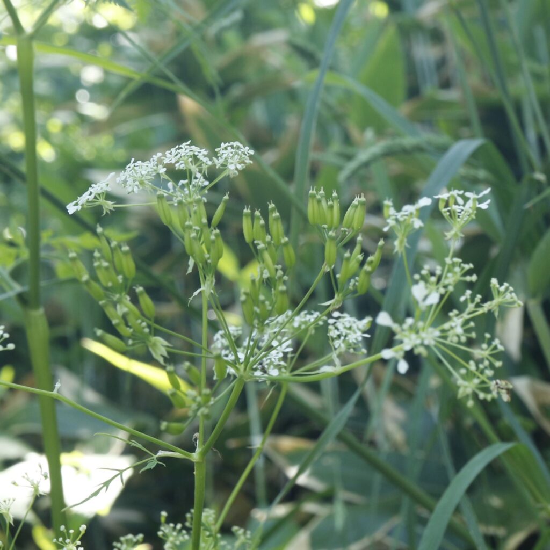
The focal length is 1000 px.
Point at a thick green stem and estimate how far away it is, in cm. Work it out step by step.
Location: (35, 306)
Edges: (8, 2), (58, 533)
Size in pixels = √((58 - 8)² + (533 - 2)²) = 533 px
True size ≈ 13.8 cm
Depth = focal length · true size / size in pixels = 1000 · 13.8 / 533 = 25.9 cm
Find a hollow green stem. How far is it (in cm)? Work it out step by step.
Location: (253, 458)
Edges: (216, 531), (287, 385)
Size in pixels = √((287 - 216)² + (531 - 385)²) = 162 px
True size ≈ 3.6 cm
Depth = focal length · true size / size in pixels = 1000 · 3.6 / 162 = 22.2 cm
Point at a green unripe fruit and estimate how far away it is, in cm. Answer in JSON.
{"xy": [330, 250], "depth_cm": 19.9}
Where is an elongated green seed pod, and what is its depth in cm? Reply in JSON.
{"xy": [247, 225], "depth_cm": 20.5}
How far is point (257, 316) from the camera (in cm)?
19.8
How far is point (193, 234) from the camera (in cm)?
19.7
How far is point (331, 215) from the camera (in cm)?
20.4
